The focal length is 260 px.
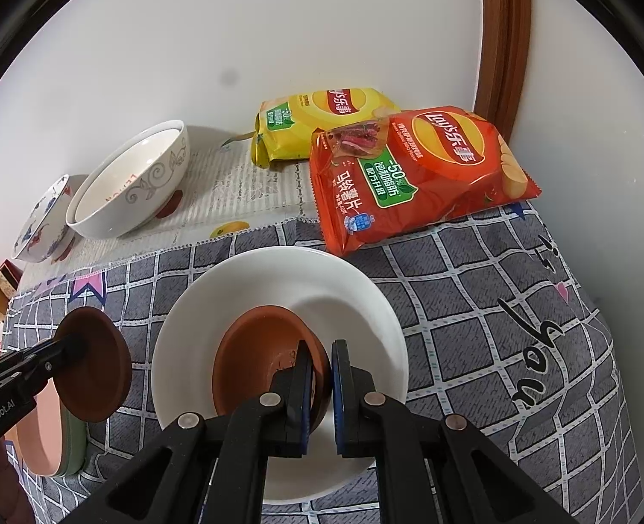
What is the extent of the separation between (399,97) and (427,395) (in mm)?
394

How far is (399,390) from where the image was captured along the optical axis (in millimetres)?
91

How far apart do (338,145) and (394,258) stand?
0.096 metres

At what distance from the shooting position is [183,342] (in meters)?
0.122

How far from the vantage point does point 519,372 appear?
0.120 metres

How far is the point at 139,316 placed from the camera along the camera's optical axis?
19.2cm

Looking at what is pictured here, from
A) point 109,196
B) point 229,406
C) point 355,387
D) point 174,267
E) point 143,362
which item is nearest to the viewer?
point 355,387

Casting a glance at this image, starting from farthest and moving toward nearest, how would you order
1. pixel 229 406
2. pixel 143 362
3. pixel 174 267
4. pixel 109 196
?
pixel 109 196 → pixel 174 267 → pixel 143 362 → pixel 229 406

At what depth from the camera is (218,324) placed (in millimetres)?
136

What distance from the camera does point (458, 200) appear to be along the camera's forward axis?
0.170 meters

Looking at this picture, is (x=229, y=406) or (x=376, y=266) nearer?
(x=229, y=406)

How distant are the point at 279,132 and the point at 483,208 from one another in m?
0.202

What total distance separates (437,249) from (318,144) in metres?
0.128

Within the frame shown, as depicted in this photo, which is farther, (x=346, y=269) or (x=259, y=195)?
(x=259, y=195)

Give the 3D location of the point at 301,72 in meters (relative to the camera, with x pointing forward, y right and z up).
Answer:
(0.294, -0.028, 0.262)

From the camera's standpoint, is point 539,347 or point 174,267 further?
point 174,267

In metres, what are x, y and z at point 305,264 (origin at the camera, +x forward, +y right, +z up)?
(0.135, -0.008, -0.001)

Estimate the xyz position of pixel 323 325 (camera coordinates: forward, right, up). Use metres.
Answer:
(0.140, 0.001, -0.034)

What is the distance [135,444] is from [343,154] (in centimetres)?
26.9

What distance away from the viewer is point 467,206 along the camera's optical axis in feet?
0.582

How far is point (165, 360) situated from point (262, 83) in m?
0.352

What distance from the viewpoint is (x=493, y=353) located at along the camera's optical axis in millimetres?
135

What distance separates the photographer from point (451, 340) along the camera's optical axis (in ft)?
0.480
